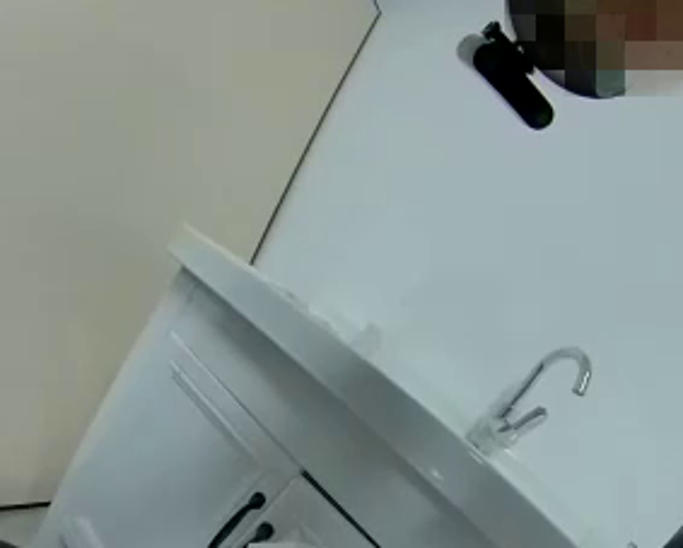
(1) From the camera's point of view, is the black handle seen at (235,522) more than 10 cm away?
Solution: yes
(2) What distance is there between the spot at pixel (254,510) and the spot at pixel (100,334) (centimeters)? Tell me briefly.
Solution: Around 56.7 cm.
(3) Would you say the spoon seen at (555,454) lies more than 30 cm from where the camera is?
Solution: I can't find the spoon in this picture.
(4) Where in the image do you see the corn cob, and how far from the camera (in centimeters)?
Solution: I'd need a view that shows the corn cob, and this one doesn't.
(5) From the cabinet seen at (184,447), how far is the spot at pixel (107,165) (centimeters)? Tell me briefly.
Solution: Straight line: 56.6 cm.
